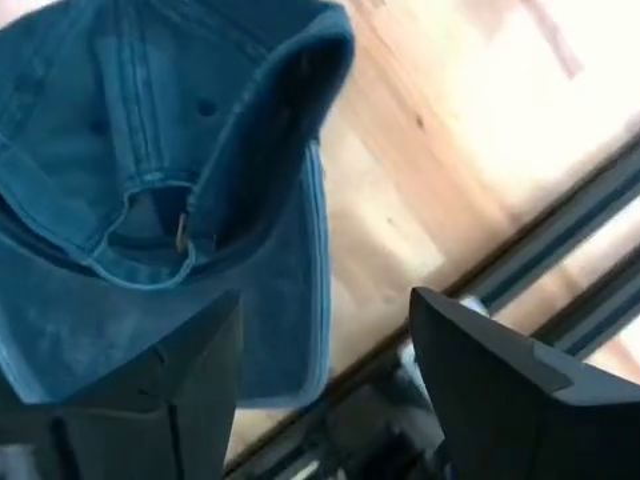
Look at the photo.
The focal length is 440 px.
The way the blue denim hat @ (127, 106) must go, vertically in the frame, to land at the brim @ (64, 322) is down.
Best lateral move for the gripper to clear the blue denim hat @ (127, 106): right.
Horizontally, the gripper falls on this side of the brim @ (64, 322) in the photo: right
